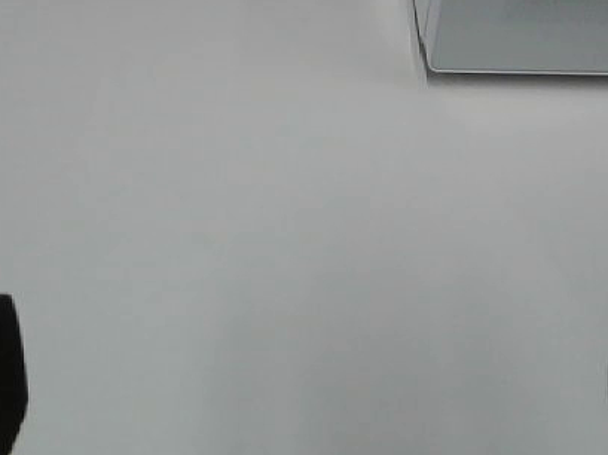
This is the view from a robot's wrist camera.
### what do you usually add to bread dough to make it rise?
Yeast

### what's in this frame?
A mostly bare, pale grey-white surface with part of a grey, flat-faced object at the top right and a dark shape at the left edge.

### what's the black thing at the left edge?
It's probably part of the gripper, likely a fingertip.

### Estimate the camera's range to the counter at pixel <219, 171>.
about 19.4in

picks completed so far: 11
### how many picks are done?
11 picks

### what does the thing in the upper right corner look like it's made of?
Metal or smooth plastic, hard to tell

